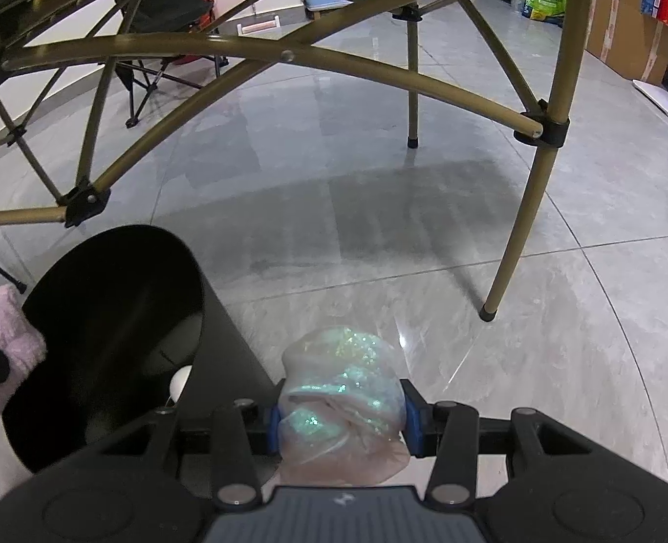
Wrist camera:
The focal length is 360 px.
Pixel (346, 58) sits 192 millimeters from the camera.
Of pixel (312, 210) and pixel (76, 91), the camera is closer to pixel (312, 210).
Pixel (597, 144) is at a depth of 738 millimeters.
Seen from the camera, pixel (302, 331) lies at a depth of 509 millimeters.
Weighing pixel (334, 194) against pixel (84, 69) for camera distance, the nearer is pixel (334, 194).
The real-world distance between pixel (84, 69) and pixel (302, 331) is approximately 2006 millimeters.
